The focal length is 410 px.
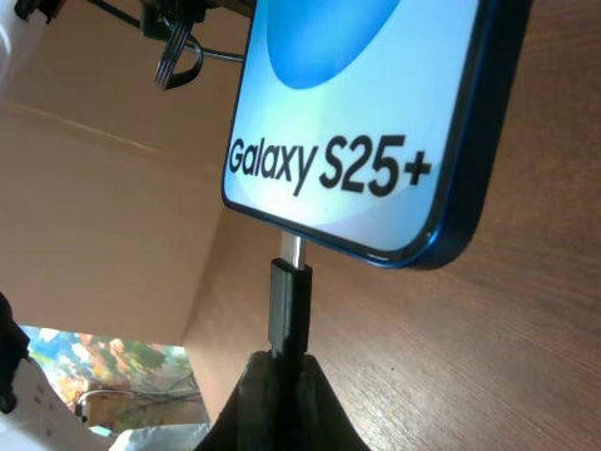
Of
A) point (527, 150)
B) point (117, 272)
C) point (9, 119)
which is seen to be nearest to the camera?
point (527, 150)

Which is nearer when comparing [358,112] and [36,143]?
[358,112]

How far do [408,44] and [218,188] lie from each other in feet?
2.77

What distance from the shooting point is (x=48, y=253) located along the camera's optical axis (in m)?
0.79

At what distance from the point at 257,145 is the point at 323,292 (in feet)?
1.28

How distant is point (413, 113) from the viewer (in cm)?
5.8

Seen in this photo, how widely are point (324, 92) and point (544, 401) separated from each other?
9.93 inches

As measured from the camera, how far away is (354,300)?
41.9cm

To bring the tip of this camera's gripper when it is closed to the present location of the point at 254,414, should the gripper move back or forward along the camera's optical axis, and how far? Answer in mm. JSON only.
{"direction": "back", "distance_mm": 31}

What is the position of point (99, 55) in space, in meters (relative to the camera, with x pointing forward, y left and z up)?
(0.753, 0.379, 0.321)

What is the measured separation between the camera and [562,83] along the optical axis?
284 millimetres

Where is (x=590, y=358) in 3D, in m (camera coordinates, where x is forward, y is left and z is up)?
(0.228, -0.161, -0.074)

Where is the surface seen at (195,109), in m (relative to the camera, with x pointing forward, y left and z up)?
(0.835, 0.216, 0.240)

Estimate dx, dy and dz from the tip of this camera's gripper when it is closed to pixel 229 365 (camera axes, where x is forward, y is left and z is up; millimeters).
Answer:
(553, 111, -189)

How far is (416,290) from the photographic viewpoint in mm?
351

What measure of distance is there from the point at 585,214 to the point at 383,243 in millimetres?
250

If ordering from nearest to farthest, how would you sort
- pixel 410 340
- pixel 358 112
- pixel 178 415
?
pixel 358 112 < pixel 410 340 < pixel 178 415

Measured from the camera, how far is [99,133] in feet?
2.56

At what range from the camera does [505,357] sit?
0.27m

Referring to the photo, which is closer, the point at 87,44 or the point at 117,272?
the point at 87,44

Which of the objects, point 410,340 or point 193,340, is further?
point 193,340

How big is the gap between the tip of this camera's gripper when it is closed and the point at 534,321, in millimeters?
224

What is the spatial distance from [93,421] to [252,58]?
240.7cm

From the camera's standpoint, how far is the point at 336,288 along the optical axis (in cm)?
45.2

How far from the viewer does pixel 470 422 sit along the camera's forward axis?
278mm

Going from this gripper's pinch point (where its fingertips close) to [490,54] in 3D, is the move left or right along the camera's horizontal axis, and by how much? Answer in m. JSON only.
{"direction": "right", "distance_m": 0.026}
